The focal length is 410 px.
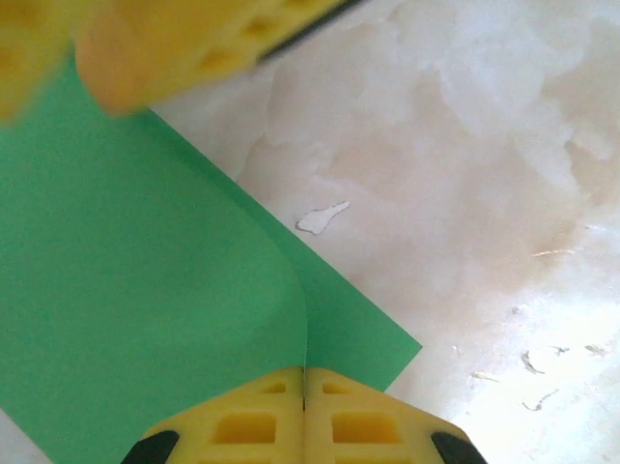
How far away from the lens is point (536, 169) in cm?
11.7

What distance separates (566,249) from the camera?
114 millimetres

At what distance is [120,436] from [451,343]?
0.100 meters

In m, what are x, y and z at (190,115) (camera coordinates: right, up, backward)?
(-0.037, 0.036, -0.127)

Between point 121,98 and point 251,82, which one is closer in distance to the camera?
point 121,98

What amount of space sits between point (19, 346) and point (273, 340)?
8.0 centimetres

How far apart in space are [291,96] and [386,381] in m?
0.088

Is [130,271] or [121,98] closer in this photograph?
[121,98]

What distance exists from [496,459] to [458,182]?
0.252ft

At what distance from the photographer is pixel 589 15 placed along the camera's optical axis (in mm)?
121

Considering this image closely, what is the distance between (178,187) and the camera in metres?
0.124

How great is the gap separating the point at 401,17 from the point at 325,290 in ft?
0.282

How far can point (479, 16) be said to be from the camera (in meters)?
0.123

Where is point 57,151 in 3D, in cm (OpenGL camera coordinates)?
(-8.1, 2.6, -12.8)

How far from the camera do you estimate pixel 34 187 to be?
0.417 ft

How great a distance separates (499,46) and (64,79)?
13.6 centimetres

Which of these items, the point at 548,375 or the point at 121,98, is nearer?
the point at 121,98

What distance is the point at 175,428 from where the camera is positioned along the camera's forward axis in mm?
64

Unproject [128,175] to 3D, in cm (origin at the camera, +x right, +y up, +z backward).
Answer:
(-5.7, 1.8, -12.6)

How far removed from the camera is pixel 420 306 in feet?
0.379

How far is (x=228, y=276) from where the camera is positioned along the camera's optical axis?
12.1 centimetres
